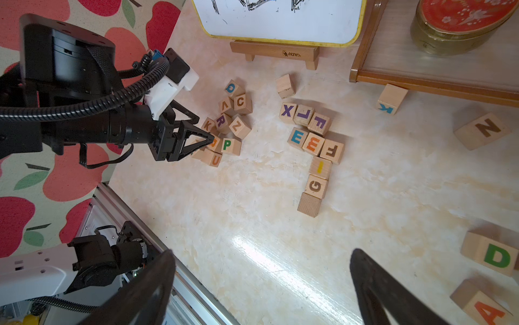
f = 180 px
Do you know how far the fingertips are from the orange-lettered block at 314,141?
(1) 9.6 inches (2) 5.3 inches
1

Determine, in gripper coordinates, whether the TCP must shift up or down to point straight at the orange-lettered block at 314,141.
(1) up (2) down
2

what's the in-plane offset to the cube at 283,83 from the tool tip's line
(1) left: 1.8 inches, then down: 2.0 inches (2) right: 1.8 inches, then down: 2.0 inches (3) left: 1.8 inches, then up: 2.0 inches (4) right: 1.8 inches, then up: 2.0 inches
4

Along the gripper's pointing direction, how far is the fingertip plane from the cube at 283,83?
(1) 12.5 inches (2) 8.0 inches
1

